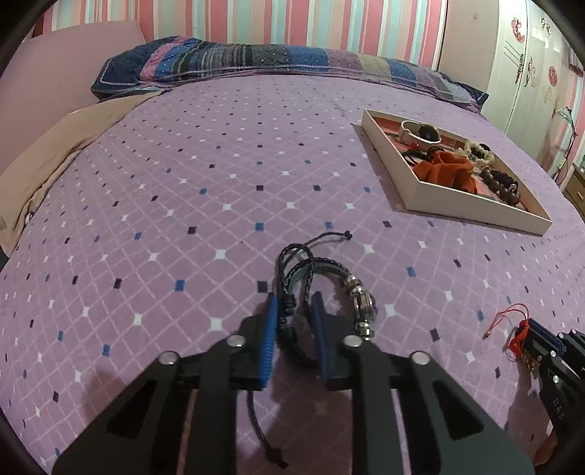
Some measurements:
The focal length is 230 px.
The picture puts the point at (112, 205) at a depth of 184 mm.
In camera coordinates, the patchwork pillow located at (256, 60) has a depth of 713 mm.
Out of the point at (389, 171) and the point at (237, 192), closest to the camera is the point at (237, 192).
